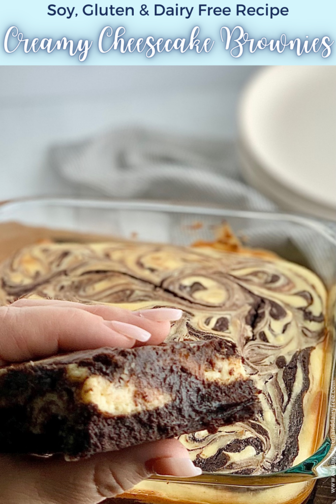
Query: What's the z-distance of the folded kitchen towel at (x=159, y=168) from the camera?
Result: about 704 millimeters
